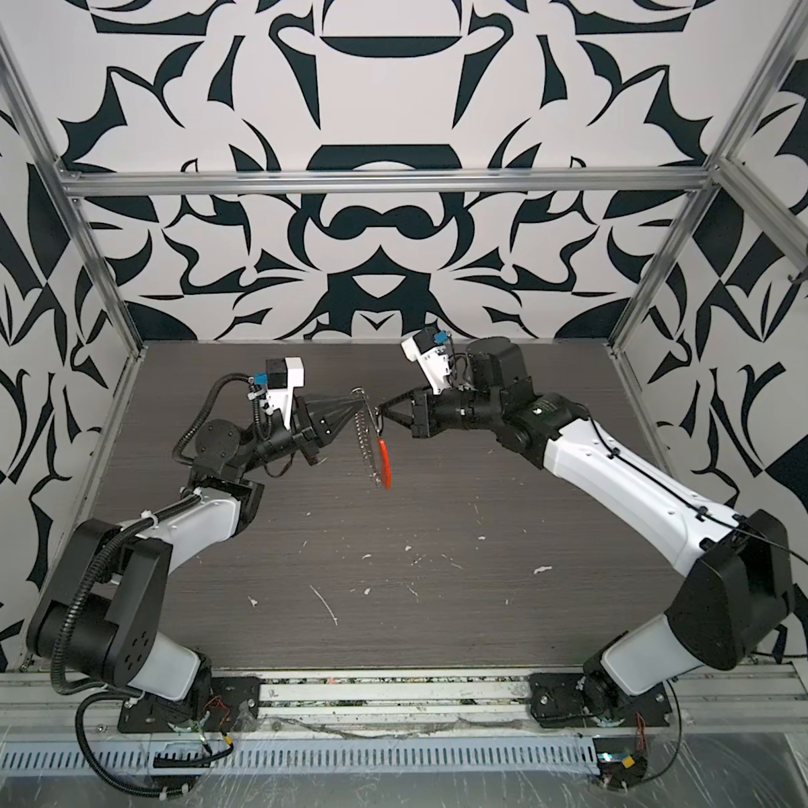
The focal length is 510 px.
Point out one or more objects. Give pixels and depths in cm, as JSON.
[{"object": "aluminium frame front rail", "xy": [324, 706], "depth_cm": 76.4}, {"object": "aluminium frame back crossbar", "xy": [690, 182], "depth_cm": 96.5}, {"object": "small green-lit circuit board", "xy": [621, 765], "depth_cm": 71.4}, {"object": "white slotted cable duct", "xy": [458, 759], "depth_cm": 71.4}]
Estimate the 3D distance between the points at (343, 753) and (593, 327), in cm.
105.0
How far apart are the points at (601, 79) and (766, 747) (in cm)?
104.2
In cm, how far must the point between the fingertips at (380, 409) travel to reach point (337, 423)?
9.2
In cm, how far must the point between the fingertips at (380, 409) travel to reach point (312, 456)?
14.6
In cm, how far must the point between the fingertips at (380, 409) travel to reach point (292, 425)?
16.1
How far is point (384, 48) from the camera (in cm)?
80.8
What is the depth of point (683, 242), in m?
1.04
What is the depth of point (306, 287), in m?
1.17
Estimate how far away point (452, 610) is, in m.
0.85
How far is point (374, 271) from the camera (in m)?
1.13
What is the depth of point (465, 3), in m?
0.77
